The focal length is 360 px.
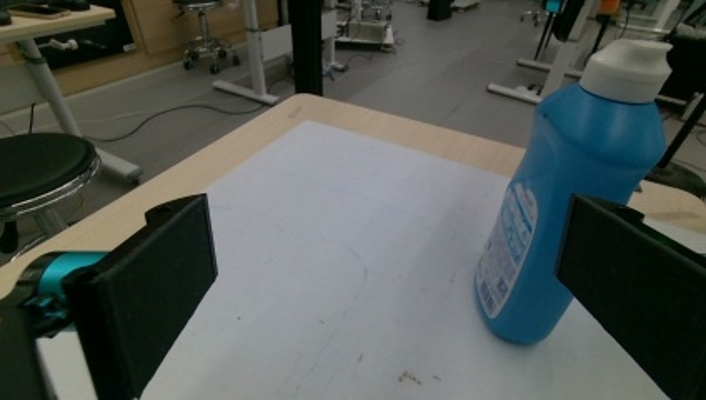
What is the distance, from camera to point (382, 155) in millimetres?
448

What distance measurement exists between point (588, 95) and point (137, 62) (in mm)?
2740

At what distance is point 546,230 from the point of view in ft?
0.650

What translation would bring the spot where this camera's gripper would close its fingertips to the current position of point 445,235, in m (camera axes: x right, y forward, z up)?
(0.077, 0.227, -0.026)

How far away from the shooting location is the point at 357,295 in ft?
0.929

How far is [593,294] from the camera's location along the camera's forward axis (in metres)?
0.085

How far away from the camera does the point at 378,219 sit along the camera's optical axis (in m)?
0.355

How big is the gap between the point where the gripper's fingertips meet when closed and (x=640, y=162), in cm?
13.4

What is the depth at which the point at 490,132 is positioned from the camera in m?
1.891

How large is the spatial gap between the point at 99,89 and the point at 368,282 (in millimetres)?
2540

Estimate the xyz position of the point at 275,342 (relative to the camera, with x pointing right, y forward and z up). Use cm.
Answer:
(-5.4, 24.9, -9.8)

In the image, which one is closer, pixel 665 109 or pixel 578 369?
pixel 578 369

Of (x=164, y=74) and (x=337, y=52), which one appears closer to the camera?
(x=164, y=74)

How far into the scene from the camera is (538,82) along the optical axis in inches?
98.14

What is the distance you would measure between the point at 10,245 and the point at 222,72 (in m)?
1.814

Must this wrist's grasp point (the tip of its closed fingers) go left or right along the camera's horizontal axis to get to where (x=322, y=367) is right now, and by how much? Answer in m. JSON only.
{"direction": "left", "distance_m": 0.030}

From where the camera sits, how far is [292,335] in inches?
9.98

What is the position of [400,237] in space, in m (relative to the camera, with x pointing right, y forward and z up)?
(0.044, 0.337, -0.035)

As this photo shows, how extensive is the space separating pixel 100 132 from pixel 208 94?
0.627 m

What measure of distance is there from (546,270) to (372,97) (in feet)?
6.775

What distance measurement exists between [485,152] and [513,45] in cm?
322.3

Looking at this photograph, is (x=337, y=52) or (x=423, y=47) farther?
(x=423, y=47)

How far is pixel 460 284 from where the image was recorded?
0.974 ft

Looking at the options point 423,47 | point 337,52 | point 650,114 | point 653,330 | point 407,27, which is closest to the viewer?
point 653,330

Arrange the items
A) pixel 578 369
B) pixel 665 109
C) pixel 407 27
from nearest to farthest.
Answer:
pixel 578 369 < pixel 665 109 < pixel 407 27

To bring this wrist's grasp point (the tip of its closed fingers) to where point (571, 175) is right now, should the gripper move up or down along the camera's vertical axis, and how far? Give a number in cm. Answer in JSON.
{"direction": "up", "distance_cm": 2.0}

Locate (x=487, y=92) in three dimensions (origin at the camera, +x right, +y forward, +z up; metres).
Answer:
(0.860, 2.316, 0.691)
